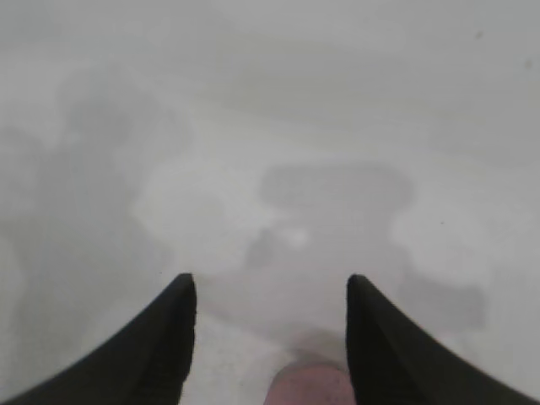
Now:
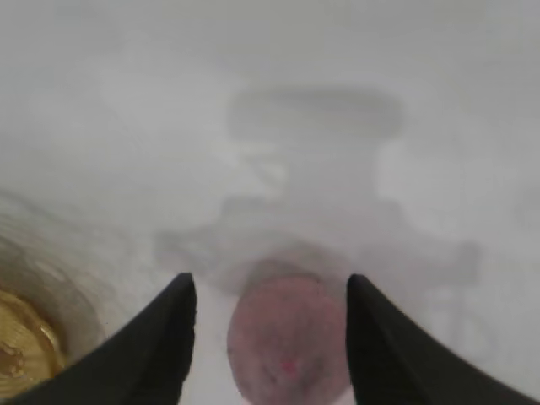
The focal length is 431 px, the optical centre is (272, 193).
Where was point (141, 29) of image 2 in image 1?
[181, 158]
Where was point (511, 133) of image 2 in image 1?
[503, 224]
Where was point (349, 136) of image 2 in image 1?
[361, 234]
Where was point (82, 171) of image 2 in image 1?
[132, 279]
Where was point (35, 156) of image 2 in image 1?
[92, 269]
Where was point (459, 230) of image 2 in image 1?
[470, 314]
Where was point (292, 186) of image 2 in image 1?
[315, 281]
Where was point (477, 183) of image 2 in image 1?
[480, 269]
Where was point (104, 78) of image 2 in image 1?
[151, 199]
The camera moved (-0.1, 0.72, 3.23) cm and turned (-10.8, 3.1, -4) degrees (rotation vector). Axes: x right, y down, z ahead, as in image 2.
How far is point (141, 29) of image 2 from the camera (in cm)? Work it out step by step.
In image 1: (181, 158)
Lens distortion: small
Corrected for the turn = (181, 158) rotated by (10.8, -3.1, 4) degrees = (158, 65)
Shift in y = 65 - 29 = 36 px
Pixels from centre = 65 - 193 = -128 px
Depth = (focal length * move down - pixels from centre * move ahead) / shift = (431 * 0.72 - (-128) * 3.23) / 36 = (310.32 - (-413.44)) / 36 = 723.76 / 36 = 20.1 cm
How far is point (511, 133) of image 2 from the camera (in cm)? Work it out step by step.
In image 1: (503, 224)
Lens distortion: small
Corrected for the turn = (503, 224) rotated by (10.8, -3.1, 4) degrees = (474, 158)
Shift in x = 474 - 511 = -37 px
Pixels from centre = 474 - 272 = 202 px
Depth = (focal length * move right - pixels from centre * move ahead) / shift = (431 * (-0.1) - 202 * 3.23) / (-37) = (-43.1 - 652.46) / (-37) = -695.56 / (-37) = 18.8 cm
